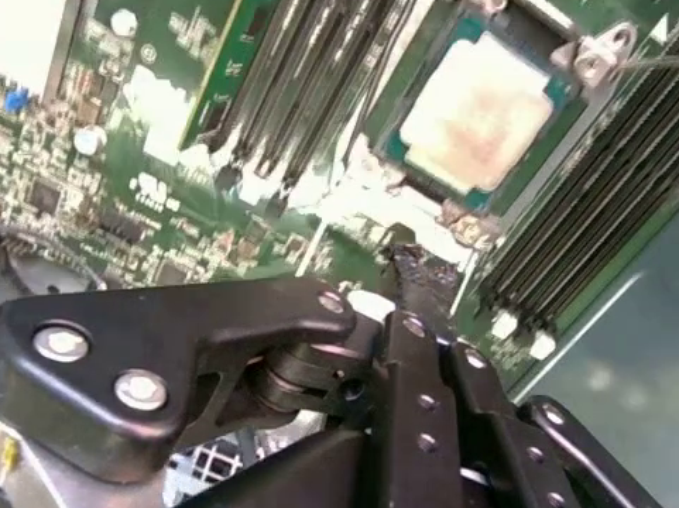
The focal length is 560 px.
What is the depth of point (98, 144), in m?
0.209
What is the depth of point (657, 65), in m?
0.191
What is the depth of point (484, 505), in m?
0.088
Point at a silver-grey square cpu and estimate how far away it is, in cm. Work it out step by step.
Position in the image: (482, 115)
Edge pixels: (426, 82), (524, 153)
Span in the image = sqrt((524 - 426)**2 + (153 - 82)**2) = 121 px
True span ~ 4.4 cm
Distance = focal length * true span / span in the image = 560 * 4.4 / 121 = 20.4 cm
